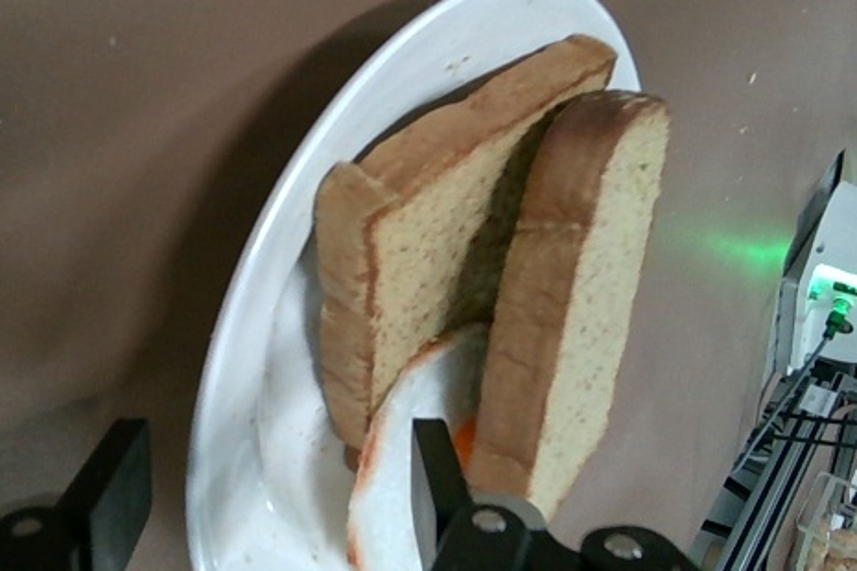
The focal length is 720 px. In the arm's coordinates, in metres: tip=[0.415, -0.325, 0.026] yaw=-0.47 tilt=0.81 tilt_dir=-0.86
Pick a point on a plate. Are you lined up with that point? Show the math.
Plate: pixel (271, 479)
Spot straight below the gripper: (250, 430)
Gap right in the image ~ 0.010 m
Gap up in the image ~ -0.027 m
Image right, in the arm's axes = (cos(yaw), sin(yaw)) = (cos(-0.47), sin(-0.47)) = (0.892, -0.453)
Image up, in the arm's axes = (-sin(yaw), cos(yaw)) = (0.453, 0.892)
Move = gap right * image right + gap up * image up = 0.010 * (0.892, -0.453) + (-0.027) * (0.453, 0.892) = (-0.003, -0.029) m
Target = tip + move = (0.415, -0.325) + (-0.003, -0.029) = (0.412, -0.354) m
Length of the move = sqrt((-0.003)**2 + (-0.029)**2) = 0.029 m
Lined up (within 0.02 m)? 0.029 >= 0.02, so no
